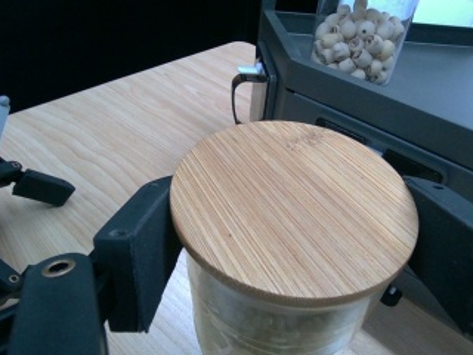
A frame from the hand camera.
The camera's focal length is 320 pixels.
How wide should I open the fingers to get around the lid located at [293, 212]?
6.2 centimetres or so.
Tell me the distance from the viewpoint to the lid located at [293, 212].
About 7.9 centimetres from the camera.
